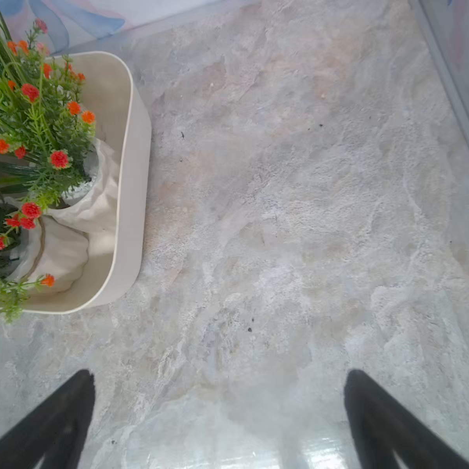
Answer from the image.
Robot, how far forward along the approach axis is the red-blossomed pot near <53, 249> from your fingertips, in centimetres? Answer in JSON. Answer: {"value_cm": 17.2}
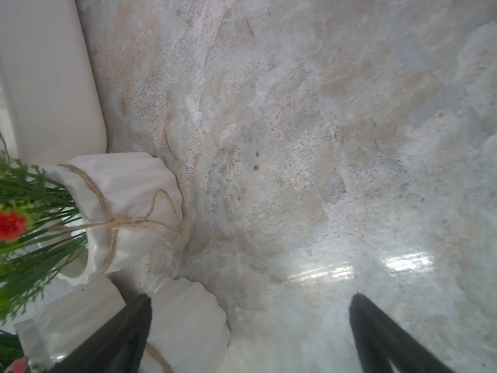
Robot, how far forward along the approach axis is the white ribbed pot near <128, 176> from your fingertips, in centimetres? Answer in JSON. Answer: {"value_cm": 9.6}
